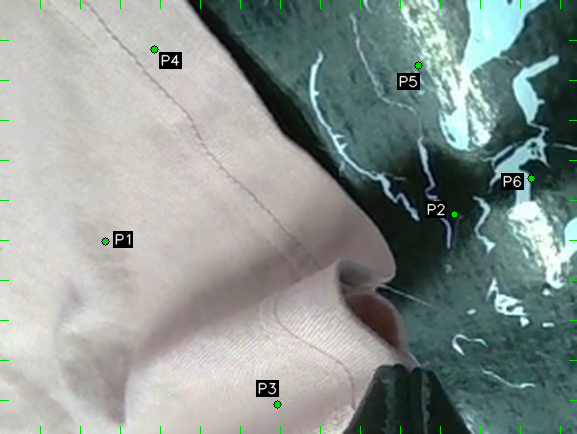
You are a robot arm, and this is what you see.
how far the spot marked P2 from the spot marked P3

77 mm.

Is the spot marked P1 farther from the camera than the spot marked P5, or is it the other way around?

The spot marked P1.

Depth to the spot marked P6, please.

152 mm.

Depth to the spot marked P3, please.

210 mm.

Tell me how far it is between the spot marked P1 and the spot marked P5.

101 mm.

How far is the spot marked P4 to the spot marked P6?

83 mm.

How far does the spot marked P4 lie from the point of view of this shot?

174 mm.

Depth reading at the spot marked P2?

165 mm.

